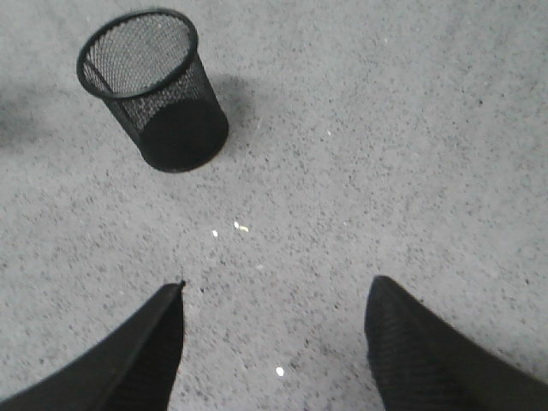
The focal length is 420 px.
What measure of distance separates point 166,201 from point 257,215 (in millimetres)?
79

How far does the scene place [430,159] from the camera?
1.074 feet

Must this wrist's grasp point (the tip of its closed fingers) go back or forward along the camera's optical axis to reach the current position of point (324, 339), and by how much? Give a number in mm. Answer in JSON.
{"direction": "forward", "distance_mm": 155}

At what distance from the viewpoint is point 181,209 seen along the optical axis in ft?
1.12

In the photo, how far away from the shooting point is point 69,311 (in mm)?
311

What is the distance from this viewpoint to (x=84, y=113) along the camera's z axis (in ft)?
1.36

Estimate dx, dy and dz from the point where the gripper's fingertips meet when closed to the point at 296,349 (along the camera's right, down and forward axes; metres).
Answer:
(0.012, 0.067, 0.155)

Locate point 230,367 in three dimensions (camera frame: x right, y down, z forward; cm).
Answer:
(-3.0, 11.1, 27.3)

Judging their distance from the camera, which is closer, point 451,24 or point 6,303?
point 6,303

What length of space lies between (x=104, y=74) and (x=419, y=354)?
0.32 metres

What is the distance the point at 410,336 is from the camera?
0.276ft

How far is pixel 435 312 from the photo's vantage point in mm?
270

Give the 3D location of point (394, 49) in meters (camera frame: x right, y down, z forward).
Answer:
(0.109, -0.138, 0.394)

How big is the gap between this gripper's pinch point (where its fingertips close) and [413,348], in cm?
4.3

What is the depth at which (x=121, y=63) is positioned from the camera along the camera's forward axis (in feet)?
1.11

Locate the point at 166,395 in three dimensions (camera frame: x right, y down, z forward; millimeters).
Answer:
(-25, 45, 95)

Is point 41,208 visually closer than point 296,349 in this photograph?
No

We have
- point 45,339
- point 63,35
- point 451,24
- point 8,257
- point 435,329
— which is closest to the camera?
point 435,329

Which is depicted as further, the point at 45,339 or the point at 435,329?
the point at 45,339

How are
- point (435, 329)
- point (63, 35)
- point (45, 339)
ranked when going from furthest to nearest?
point (63, 35), point (45, 339), point (435, 329)

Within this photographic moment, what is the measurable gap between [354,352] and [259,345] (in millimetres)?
61

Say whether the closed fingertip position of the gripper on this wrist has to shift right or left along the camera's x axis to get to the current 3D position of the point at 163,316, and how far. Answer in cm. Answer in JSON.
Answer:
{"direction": "left", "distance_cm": 2.6}

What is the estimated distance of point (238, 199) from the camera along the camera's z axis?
33.7 centimetres

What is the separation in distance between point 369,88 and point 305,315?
0.21m

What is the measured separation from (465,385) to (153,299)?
6.9 centimetres

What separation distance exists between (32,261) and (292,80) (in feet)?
0.89

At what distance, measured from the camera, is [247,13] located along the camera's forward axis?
0.46 meters
